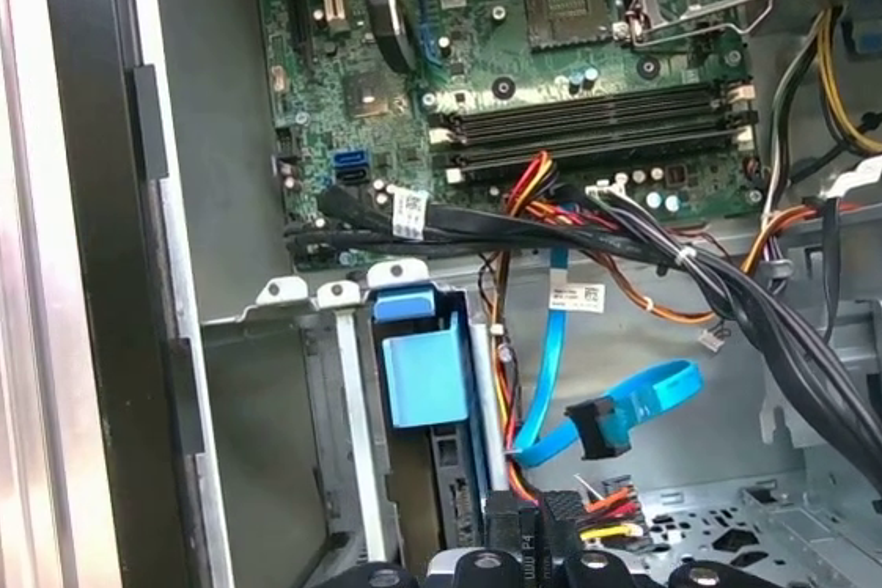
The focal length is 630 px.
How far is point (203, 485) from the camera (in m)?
0.172
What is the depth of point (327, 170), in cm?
32.5
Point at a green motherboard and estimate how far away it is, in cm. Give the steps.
Position in the image: (447, 33)
Endpoints: (267, 63), (744, 54)
Size in pixels = sqrt((744 - 267)^2 + (63 - 54)^2) = 477 px
Physical size: about 24.8 cm
Depth = focal length * physical size / size in pixels = 630 * 24.8 / 477 = 32.8 cm
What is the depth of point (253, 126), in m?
0.296
